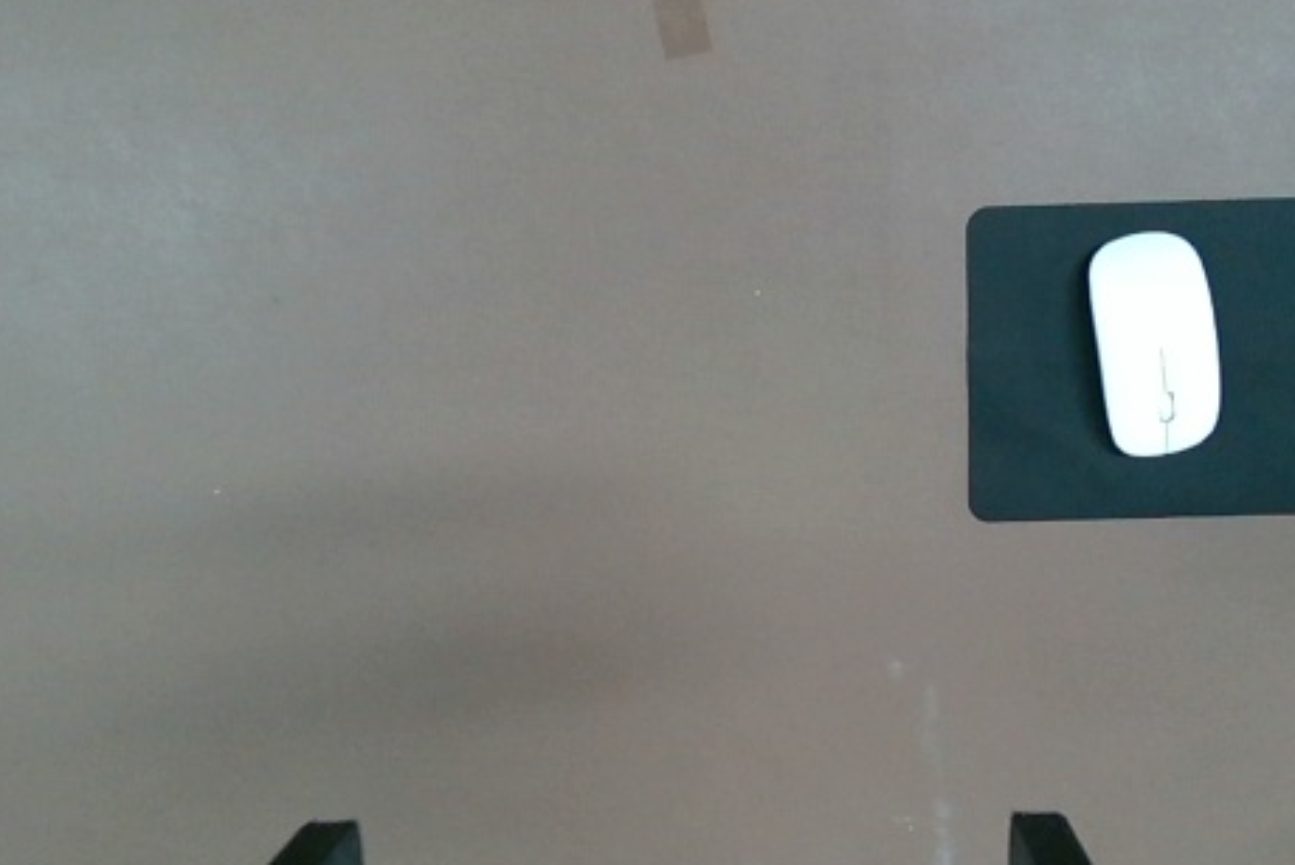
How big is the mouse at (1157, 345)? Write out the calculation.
True size ~ 11.1 cm
Opposite edges: (1141, 232), (1173, 452)
Size in the image = sqrt((1173 - 1141)**2 + (452 - 232)**2) = 222 px
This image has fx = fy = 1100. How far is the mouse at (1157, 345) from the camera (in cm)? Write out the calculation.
Depth = focal length * true size / size in the image = 1100 * 11.1 / 222 = 55.0 cm
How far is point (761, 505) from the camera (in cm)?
57.6
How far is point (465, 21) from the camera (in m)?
0.54
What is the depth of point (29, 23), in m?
0.55
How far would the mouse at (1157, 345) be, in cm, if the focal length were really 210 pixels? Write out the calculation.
Depth = focal length * true size / size in the image = 210 * 11.1 / 222 = 10.5 cm
